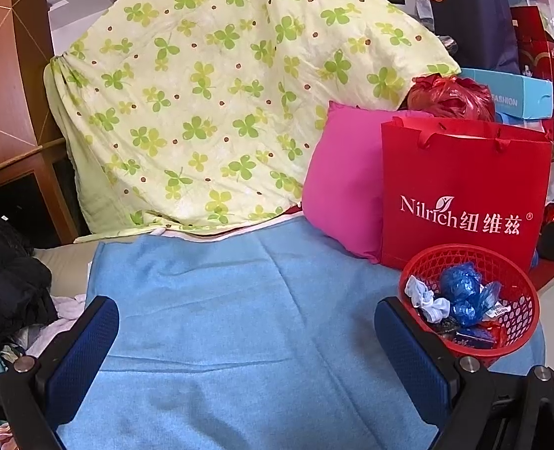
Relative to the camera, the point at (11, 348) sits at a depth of 18.9 inches.
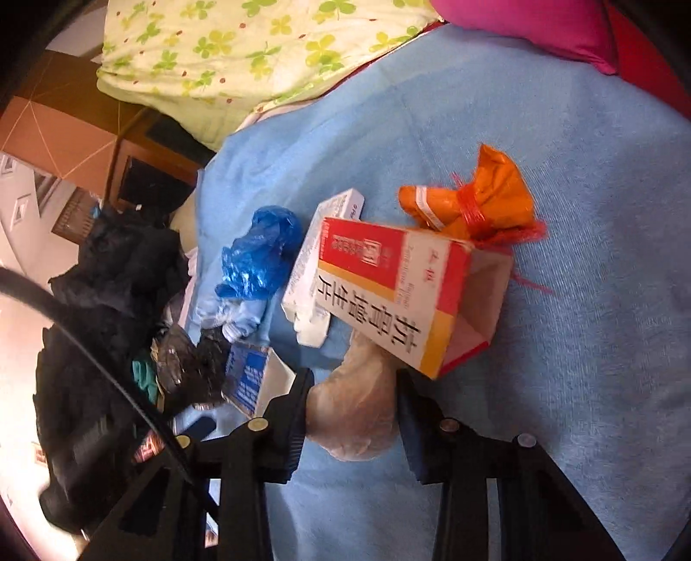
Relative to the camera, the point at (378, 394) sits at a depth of 4.1 inches.
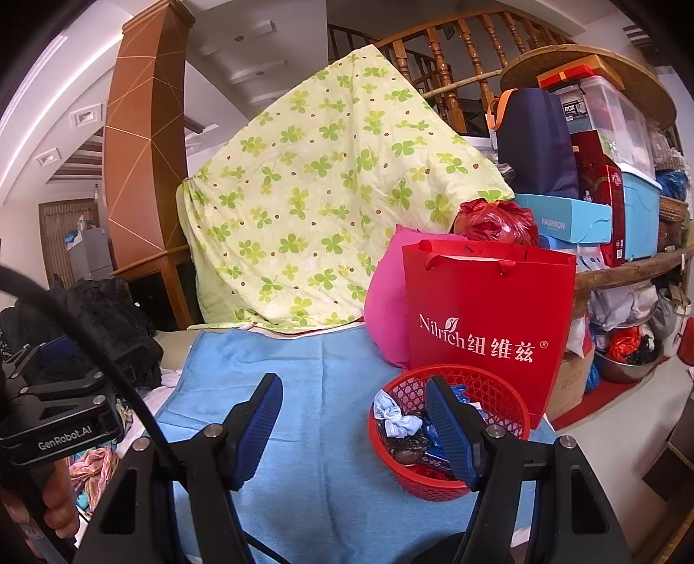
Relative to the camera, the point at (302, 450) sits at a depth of 18.2 inches.
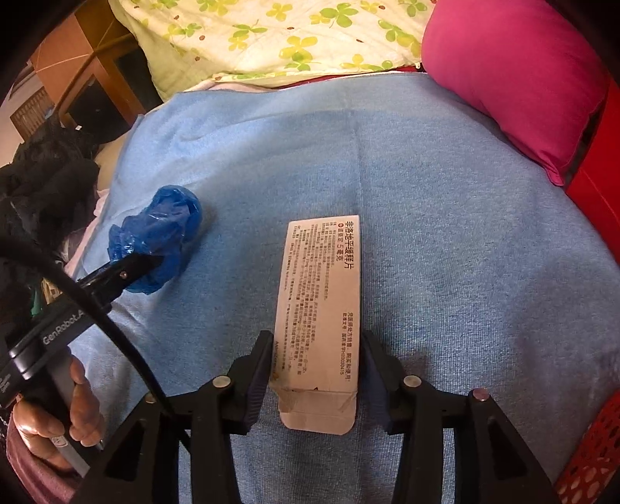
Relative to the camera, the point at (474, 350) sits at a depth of 4.1 inches.
